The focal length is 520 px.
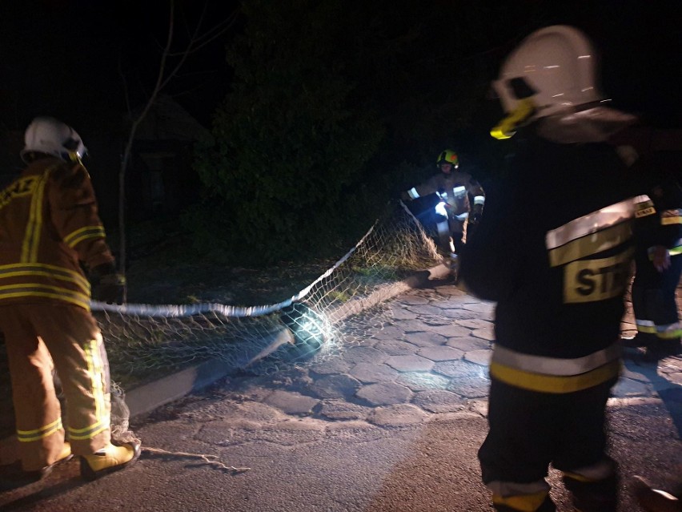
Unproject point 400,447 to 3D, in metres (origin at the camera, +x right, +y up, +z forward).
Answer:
(0.39, -1.25, 3.36)

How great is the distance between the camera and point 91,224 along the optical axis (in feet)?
9.18

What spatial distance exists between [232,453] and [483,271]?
2297mm

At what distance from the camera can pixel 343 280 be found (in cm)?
741

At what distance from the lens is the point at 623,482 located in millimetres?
2910

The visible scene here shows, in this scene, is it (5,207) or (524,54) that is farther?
(5,207)

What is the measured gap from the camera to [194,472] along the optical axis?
310cm

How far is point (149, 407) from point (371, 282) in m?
4.03

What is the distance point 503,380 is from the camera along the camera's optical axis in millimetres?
1894

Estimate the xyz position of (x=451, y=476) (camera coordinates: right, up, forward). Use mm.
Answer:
(643, -1286, 3010)

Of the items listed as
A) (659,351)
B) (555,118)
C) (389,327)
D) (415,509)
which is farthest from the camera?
(389,327)

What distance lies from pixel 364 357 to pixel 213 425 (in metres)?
1.76

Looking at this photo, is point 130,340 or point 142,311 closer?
point 142,311

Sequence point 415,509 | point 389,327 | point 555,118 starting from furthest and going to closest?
point 389,327 > point 415,509 > point 555,118

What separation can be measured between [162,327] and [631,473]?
4307 mm

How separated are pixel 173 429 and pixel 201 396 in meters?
0.56

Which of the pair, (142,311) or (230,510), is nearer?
(230,510)

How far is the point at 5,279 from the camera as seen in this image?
2.76 metres

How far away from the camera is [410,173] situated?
973 cm

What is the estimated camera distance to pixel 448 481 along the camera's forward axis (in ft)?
9.71

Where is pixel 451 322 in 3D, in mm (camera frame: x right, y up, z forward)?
(1303, -787, 6102)

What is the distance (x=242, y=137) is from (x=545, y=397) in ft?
22.2

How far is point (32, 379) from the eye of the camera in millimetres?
2873
